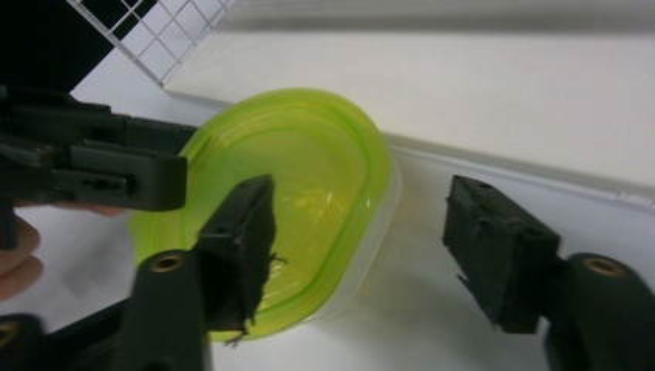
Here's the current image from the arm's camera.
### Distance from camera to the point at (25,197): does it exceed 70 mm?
yes

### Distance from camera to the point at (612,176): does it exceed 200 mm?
no

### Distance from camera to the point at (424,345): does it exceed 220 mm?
no

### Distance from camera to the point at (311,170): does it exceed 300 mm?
no

